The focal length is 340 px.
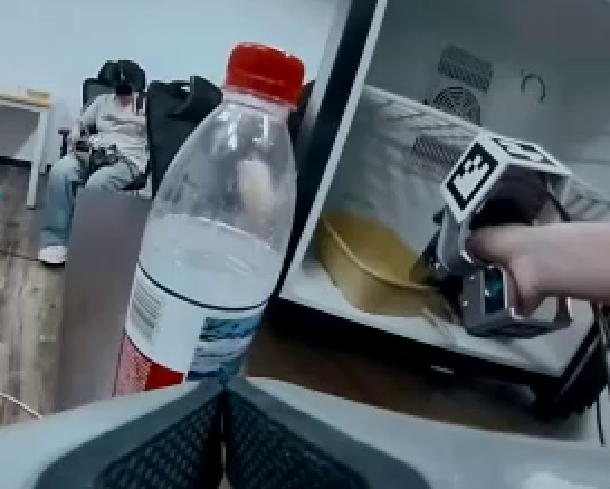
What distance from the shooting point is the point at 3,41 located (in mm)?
1715

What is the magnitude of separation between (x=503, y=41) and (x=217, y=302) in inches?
22.18

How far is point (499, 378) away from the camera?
0.39 m

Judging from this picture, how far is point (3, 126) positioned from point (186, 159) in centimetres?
328.9

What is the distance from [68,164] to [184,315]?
195.7 centimetres

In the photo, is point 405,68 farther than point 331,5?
No

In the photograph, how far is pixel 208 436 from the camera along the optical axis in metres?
0.10

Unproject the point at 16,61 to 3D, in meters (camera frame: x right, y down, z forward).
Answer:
(-2.251, -1.476, 1.839)

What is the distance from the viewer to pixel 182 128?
1.04 m

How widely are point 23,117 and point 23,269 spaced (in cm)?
176.7

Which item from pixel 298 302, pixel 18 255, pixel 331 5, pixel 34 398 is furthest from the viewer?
pixel 331 5

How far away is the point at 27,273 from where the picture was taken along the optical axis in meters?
1.29

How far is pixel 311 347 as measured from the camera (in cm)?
36.6

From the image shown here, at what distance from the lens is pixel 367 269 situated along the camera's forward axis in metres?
0.36

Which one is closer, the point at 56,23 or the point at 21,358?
the point at 21,358

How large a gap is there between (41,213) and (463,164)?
2418 mm

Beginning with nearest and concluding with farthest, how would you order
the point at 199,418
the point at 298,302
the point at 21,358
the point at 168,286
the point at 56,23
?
1. the point at 199,418
2. the point at 168,286
3. the point at 298,302
4. the point at 21,358
5. the point at 56,23

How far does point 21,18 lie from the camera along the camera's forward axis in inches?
68.00

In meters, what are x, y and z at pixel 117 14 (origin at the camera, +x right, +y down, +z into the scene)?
(-1.481, -1.929, 2.135)

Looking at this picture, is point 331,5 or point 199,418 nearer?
point 199,418

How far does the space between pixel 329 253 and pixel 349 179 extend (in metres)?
0.16

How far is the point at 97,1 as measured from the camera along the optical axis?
6.575 feet

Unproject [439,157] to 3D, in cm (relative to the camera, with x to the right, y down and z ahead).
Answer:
(21.3, -13.2, 52.1)
